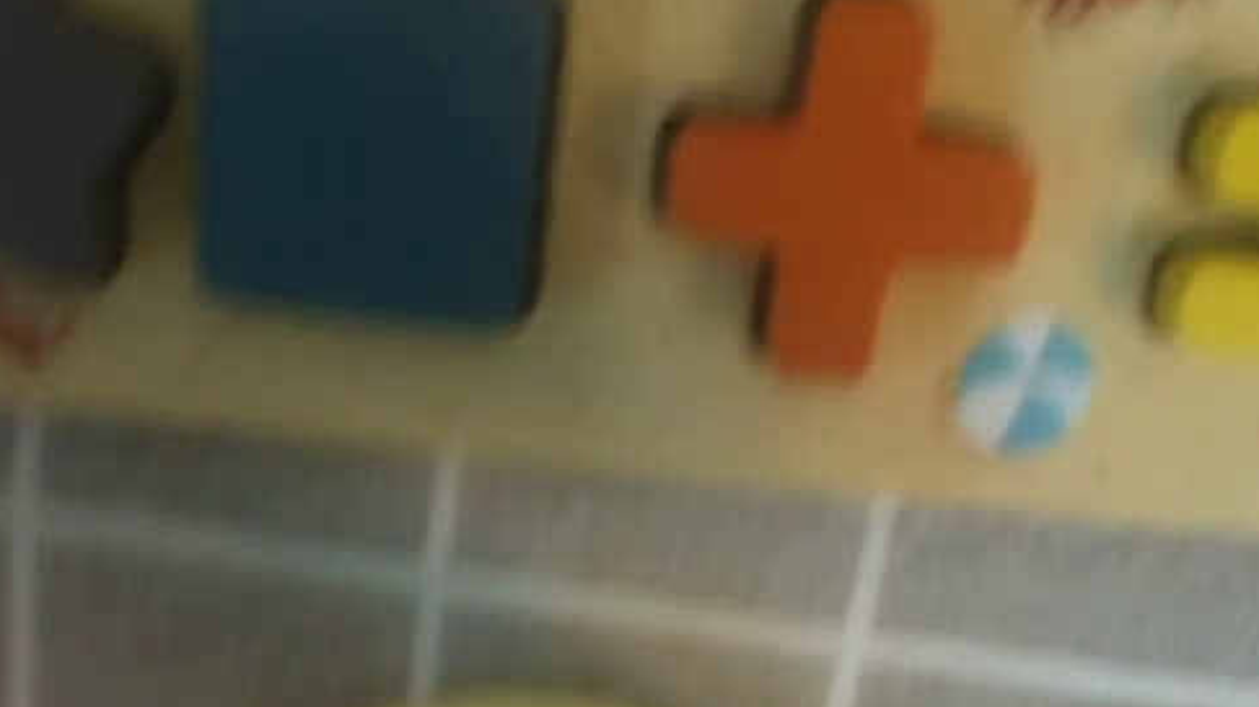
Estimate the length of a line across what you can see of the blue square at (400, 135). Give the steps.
Real size ~ 3.5 cm
Edges: (198, 121), (552, 147)
Apparent size = sqrt((552 - 198)**2 + (147 - 121)**2) = 355 px
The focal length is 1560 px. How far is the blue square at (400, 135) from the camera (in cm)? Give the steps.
Distance = focal length * real size / apparent size = 1560 * 3.5 / 355 = 15.4 cm
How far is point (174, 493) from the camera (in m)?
0.181
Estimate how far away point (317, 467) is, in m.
0.178
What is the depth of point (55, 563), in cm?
18.5
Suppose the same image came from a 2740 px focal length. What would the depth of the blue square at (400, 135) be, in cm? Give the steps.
Distance = focal length * real size / apparent size = 2740 * 3.5 / 355 = 27.0 cm
